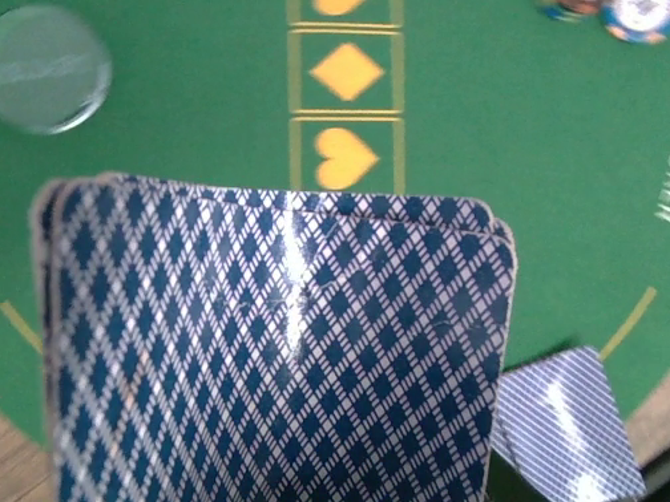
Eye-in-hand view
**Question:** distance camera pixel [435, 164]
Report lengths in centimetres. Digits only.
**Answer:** 27.7

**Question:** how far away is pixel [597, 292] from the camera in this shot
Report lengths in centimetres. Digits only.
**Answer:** 28.9

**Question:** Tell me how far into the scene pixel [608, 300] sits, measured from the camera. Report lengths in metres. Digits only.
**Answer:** 0.290

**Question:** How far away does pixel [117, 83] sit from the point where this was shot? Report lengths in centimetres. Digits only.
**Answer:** 25.6

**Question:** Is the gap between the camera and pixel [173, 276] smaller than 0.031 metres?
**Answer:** No

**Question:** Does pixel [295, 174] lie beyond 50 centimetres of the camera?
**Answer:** No

